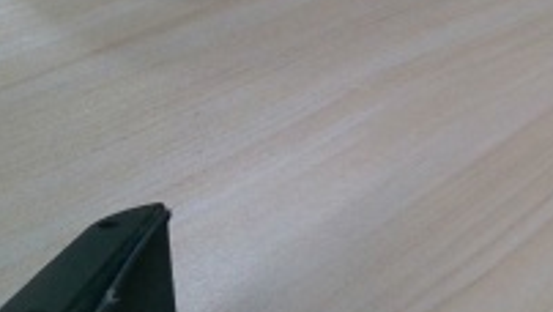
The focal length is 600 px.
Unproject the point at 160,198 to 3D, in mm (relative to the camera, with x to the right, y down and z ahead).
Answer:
(-28, 11, 149)

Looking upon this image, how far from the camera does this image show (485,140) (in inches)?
7.08

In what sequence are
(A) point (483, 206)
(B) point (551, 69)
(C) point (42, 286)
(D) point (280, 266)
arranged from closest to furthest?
(C) point (42, 286) < (D) point (280, 266) < (A) point (483, 206) < (B) point (551, 69)

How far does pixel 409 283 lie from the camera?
5.87 inches

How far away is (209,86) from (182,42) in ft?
0.055

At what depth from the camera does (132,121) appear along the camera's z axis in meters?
0.159

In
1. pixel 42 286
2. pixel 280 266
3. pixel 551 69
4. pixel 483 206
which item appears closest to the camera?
pixel 42 286

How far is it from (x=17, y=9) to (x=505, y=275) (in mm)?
151

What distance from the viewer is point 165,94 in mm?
166

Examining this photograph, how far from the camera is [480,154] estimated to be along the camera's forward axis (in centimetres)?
17.6

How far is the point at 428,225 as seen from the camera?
15.9 cm

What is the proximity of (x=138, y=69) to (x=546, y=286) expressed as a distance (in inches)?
5.00

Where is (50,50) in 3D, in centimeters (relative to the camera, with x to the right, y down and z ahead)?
(-5.9, -2.8, 16.7)

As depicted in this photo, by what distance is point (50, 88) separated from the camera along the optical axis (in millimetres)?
160

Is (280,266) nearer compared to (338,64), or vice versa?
(280,266)

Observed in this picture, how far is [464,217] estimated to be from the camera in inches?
6.42

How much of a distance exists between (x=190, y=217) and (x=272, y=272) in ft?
0.080

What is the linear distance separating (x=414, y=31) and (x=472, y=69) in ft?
0.076

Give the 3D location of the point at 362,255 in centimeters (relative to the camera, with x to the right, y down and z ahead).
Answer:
(2.2, 2.6, 15.1)

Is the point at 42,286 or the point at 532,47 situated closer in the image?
the point at 42,286

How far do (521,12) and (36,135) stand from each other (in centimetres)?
17.0

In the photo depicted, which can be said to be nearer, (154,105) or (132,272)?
(132,272)

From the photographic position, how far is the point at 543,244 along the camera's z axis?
6.42 inches
